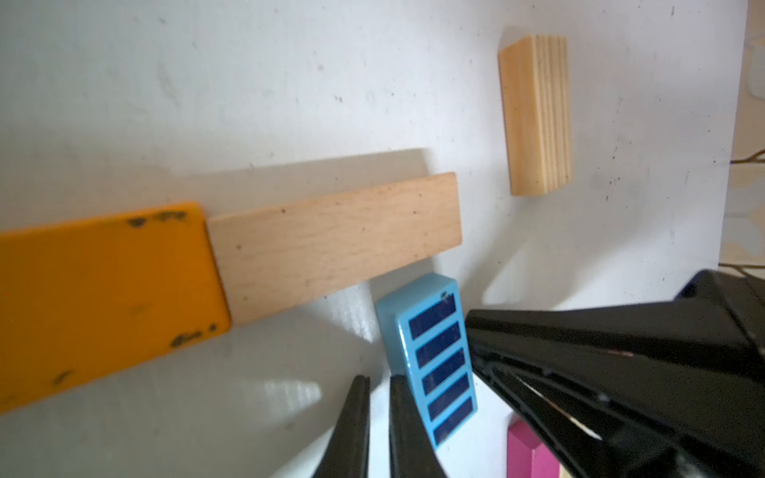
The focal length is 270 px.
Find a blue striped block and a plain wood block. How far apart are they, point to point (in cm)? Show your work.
Blue striped block: pixel (420, 317), depth ≈ 8.8 cm
Plain wood block: pixel (293, 253), depth ≈ 6.7 cm
Difference in the image plane ≈ 4.1 cm
Depth difference = 8.8 − 6.7 = 2.1 cm
Straight-line distance = √(difference in the image plane² + depth difference²) = √(4.1² + 2.1²) = 4.6 cm
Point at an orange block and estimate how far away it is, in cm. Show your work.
Location: (112, 292)
Edges: (78, 221), (116, 370)
Size in the image = √((116 − 78)² + (370 − 221)²) = 154 px
Physical size ≈ 2.8 cm
Depth = focal length × physical size ÷ size in the image = 270 × 2.8 ÷ 154 = 4.9 cm
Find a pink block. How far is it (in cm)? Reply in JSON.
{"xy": [532, 462], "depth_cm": 13.5}
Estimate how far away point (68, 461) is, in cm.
5.9
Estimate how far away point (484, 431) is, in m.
0.13
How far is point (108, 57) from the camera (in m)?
0.06
